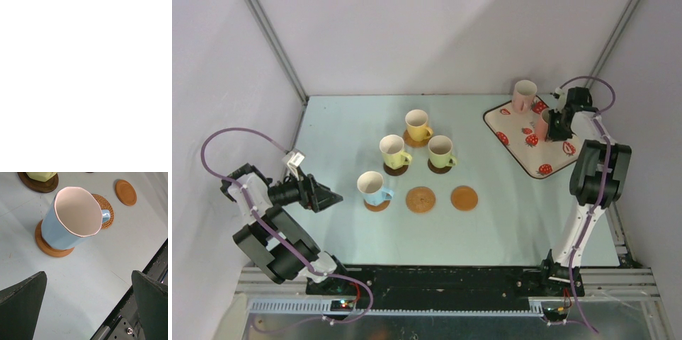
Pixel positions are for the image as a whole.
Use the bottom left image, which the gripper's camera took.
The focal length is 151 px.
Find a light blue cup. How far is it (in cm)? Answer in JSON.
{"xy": [75, 218], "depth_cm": 26.7}
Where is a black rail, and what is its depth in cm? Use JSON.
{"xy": [164, 256], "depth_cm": 51.7}
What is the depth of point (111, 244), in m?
0.404
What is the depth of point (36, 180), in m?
0.319
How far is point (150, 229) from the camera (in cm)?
51.5
